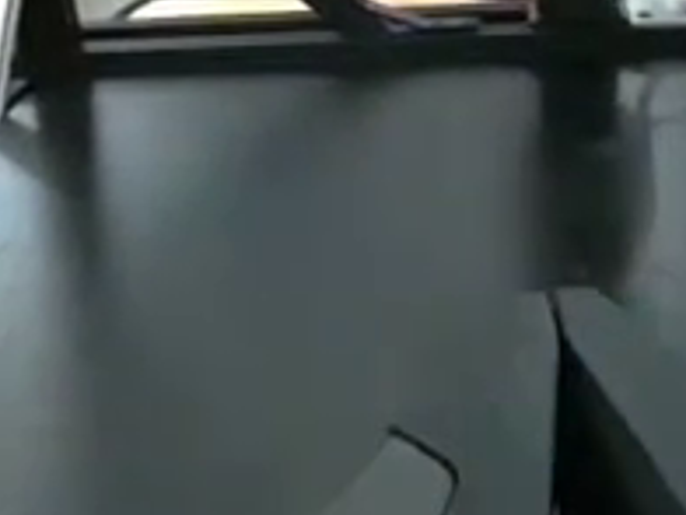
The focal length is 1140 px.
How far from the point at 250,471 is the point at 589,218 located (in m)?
0.21

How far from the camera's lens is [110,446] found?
41.4cm

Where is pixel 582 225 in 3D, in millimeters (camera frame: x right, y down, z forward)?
(108, -14, 509)

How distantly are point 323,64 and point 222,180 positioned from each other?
16.1 centimetres

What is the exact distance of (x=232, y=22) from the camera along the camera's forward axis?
0.76 m

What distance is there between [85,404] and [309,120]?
10.19 inches

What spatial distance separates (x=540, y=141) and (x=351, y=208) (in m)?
0.11

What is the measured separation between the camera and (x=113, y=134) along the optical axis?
66.1cm

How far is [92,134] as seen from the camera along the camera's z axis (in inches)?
26.14

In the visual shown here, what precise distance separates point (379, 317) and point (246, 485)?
10.3 centimetres

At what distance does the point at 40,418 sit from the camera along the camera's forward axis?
43.3 centimetres

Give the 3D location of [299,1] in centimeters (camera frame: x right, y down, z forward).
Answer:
(-2.9, -17.5, 77.3)

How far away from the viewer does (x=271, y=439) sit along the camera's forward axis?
1.335 ft

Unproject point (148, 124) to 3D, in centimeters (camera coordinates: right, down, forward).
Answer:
(-11.1, -7.8, 66.6)

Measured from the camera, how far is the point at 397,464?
0.237 feet

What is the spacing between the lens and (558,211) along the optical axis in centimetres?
52.4

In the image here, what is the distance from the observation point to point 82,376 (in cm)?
45.3

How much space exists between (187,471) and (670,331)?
0.19m
